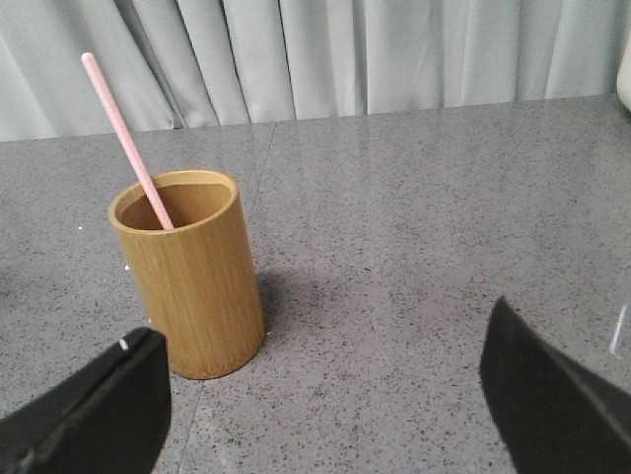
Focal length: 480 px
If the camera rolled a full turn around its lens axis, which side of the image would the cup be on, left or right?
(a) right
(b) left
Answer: b
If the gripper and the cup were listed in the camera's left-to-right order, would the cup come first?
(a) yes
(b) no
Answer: a
